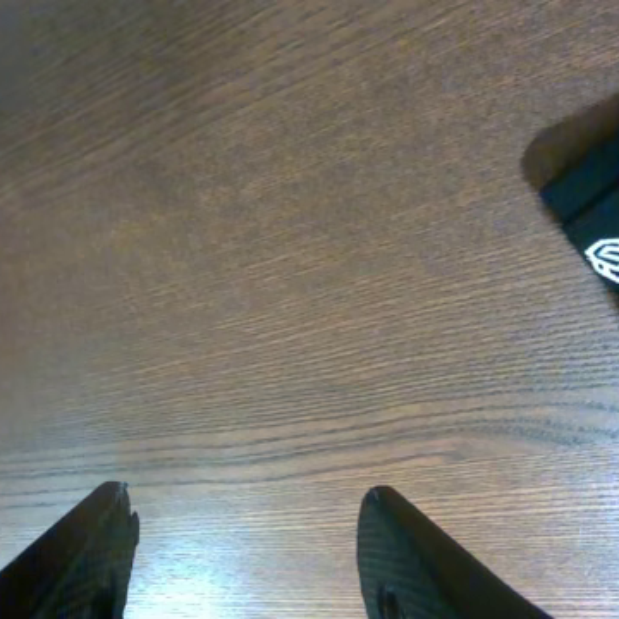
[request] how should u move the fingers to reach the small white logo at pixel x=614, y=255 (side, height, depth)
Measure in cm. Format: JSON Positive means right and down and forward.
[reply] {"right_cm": 12.5, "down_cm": -0.9, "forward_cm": 10.7}
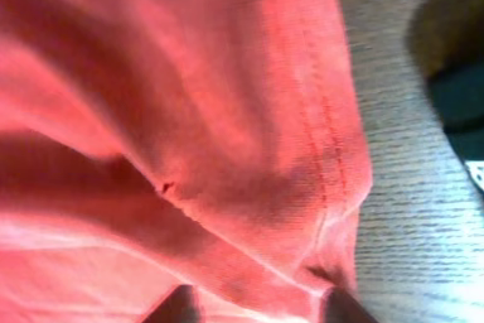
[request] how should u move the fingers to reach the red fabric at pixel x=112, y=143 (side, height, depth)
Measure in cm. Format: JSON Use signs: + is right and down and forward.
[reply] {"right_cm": -4.9, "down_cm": -1.9, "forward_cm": 5.3}
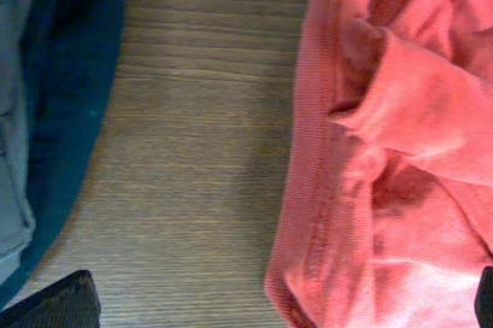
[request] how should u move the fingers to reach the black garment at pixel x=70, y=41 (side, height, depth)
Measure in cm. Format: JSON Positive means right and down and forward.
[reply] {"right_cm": -10.3, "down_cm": -3.8, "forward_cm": 11.6}
